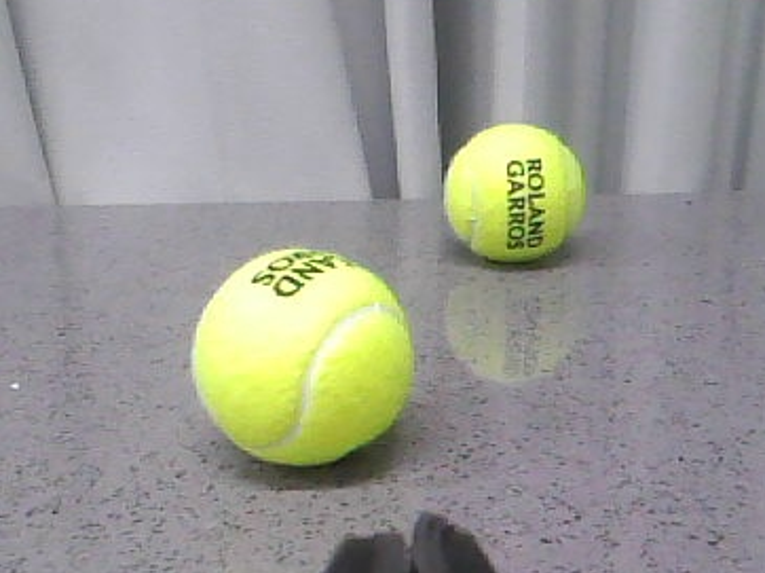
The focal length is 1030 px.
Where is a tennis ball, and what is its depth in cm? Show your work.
Pixel: (303, 343)
Opposite edges: (191, 357), (413, 357)
Size in the image = 413 - 191 = 222 px
Actual size ~ 6.8 cm
Depth = focal length * actual size / size in the image = 1030 * 6.8 / 222 = 31.5 cm
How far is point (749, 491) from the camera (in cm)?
31.0
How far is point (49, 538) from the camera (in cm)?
30.0
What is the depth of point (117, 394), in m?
0.394
